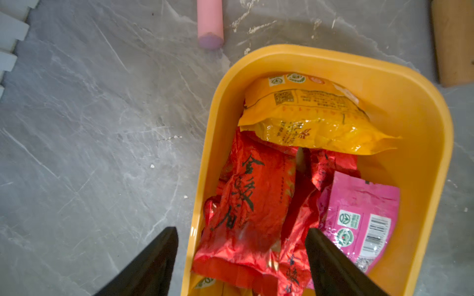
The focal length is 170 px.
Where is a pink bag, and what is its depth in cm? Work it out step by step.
Position in the image: (359, 217)
Endpoints: (326, 215), (392, 233)
Span in the image = √((392 − 326)² + (233 − 215)²) = 68 px
Physical span ≈ 5.2 cm
Distance from the camera = focal length × physical span / span in the image = 170 × 5.2 / 68 = 13.0 cm
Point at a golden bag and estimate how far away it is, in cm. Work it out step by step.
Position in the image: (307, 115)
Endpoints: (245, 101), (373, 124)
Span in the image = √((373 − 245)² + (124 − 101)²) = 130 px
Physical span ≈ 9.2 cm
Distance from the camera = focal length × physical span / span in the image = 170 × 9.2 / 130 = 12.0 cm
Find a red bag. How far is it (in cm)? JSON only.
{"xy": [246, 205], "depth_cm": 10.3}
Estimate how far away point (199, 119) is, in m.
0.184
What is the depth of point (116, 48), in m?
0.183
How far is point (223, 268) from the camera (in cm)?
9.8
